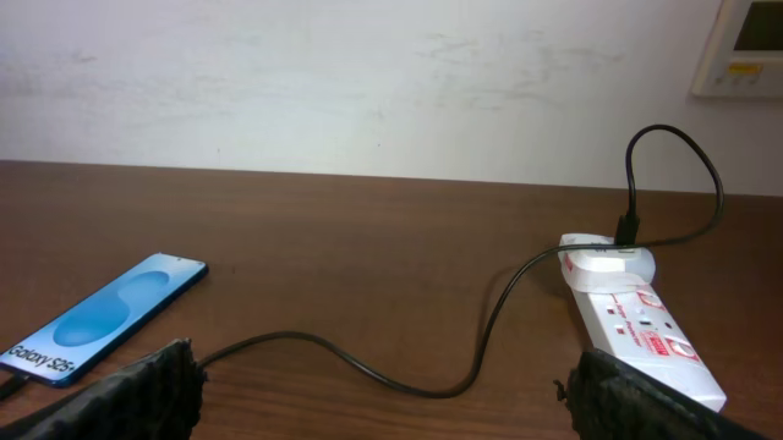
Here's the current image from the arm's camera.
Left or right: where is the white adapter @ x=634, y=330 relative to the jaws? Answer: Right.
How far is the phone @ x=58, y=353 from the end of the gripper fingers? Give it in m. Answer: ~0.338 metres.
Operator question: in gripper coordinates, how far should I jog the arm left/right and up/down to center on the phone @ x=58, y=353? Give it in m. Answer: Left: 0.257 metres; down: 0.151 metres.
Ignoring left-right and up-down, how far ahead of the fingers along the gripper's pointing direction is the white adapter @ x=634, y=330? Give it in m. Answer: ~0.169 metres.
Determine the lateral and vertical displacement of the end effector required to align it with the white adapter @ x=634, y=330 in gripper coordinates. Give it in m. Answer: Right: 0.188 metres; down: 0.132 metres.
